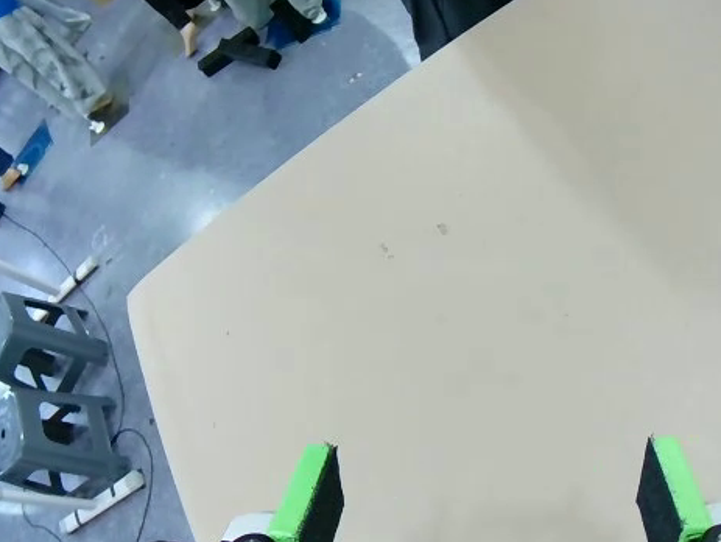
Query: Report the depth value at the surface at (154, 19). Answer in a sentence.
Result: It's roughly 105.5 in from the lens.
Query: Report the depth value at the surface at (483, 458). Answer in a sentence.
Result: It's roughly 16.4 in from the lens.
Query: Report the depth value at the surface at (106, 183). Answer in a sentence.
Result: It's roughly 91.5 in from the lens.
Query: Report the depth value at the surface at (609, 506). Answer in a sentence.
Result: It's roughly 14.1 in from the lens.
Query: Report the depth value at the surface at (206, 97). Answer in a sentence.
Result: It's roughly 86.3 in from the lens.
